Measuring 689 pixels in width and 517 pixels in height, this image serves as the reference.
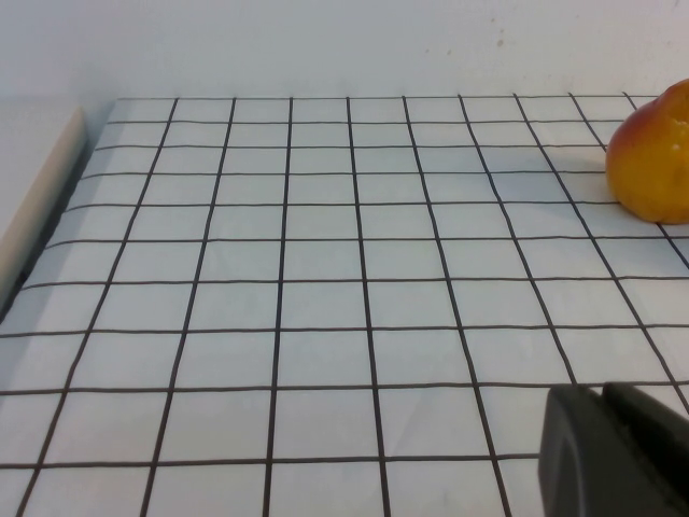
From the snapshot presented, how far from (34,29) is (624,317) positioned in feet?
1.532

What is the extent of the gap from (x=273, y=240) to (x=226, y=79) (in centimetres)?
20.5

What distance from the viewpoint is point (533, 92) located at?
22.32 inches

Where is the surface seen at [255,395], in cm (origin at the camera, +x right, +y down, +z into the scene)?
(-4.3, 6.1, 30.7)

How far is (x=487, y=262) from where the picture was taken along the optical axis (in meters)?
0.389

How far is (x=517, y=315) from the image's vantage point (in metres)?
0.354

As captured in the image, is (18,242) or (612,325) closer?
(612,325)

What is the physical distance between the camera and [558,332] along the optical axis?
1.129ft

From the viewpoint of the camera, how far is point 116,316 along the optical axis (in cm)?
34.6

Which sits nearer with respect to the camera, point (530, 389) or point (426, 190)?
point (530, 389)

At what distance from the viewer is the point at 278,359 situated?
32.5 cm

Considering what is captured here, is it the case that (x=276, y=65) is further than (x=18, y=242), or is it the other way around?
(x=276, y=65)

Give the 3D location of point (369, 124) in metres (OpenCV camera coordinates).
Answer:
(0.018, -0.112, 0.519)

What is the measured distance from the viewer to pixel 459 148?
0.494 meters

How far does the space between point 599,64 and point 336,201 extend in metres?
0.281

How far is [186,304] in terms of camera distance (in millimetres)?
354

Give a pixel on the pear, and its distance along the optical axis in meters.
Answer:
(654, 162), 0.393 meters

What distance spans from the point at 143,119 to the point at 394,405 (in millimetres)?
332
